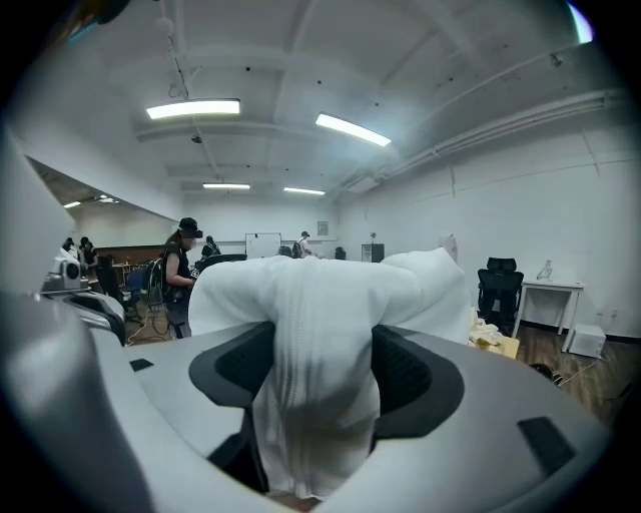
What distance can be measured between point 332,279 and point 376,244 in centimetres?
351.7

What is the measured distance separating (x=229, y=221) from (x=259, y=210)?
114.8cm

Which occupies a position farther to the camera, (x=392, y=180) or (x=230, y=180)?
(x=230, y=180)

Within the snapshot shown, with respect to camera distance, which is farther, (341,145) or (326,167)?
(326,167)

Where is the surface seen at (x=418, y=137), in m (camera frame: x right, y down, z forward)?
(1.993, -2.408, 2.343)

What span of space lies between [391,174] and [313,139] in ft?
6.699

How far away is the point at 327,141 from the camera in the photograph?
3.065 metres

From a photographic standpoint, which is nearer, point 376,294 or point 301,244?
point 376,294

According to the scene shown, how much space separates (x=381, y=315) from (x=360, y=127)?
2644mm

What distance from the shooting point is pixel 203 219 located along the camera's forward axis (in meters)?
4.512

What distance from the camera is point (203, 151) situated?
2.774 metres

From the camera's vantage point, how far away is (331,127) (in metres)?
1.843

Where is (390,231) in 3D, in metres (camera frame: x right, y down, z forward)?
(1.884, -0.619, 3.923)

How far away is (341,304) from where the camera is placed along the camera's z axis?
3.40 inches

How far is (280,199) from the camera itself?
529.3 cm

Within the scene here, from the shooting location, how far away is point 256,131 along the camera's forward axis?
8.394 ft

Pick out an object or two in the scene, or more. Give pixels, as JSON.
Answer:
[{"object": "clothing", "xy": [311, 402]}]

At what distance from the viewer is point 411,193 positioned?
3.195 meters
